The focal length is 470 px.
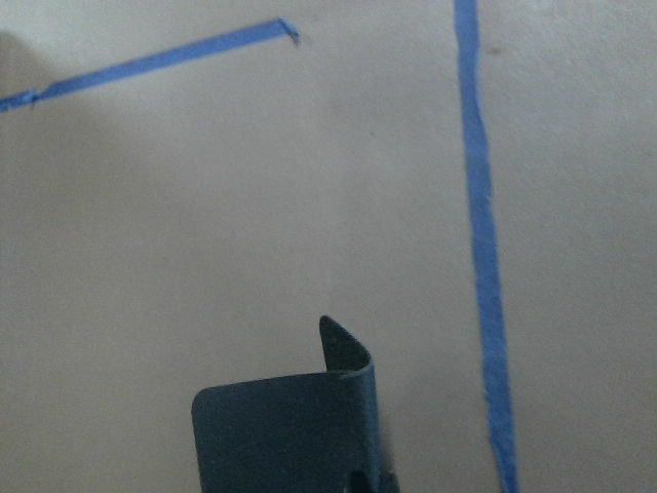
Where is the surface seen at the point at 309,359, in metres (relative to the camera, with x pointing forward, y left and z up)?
(0.220, 0.009, -0.053)

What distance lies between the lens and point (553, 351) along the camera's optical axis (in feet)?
0.607

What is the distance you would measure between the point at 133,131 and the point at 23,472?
20.8 centimetres

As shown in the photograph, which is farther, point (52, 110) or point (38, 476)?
point (52, 110)

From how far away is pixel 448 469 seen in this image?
0.634 feet

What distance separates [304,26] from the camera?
24.2 centimetres

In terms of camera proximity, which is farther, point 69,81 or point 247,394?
point 69,81

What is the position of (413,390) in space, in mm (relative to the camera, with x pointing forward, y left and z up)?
(202, -35, -62)

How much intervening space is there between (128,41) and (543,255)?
25.8 centimetres

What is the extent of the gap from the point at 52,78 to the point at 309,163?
0.194 meters

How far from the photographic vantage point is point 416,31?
0.220m

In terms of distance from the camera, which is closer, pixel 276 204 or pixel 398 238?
pixel 398 238

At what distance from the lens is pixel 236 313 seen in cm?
23.6

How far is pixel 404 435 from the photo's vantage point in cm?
20.1

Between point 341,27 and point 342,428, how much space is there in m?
0.188

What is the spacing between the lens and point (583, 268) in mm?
185

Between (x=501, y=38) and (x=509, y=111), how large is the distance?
0.110 ft

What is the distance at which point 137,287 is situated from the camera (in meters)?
0.258

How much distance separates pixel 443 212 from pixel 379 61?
0.262 ft

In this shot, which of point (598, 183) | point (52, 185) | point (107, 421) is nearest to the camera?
point (598, 183)

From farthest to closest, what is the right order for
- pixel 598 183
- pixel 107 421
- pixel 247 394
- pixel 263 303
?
1. pixel 107 421
2. pixel 263 303
3. pixel 598 183
4. pixel 247 394

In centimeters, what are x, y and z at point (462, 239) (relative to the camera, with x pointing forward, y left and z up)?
(20.2, -5.6, 0.2)

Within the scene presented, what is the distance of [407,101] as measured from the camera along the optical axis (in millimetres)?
218
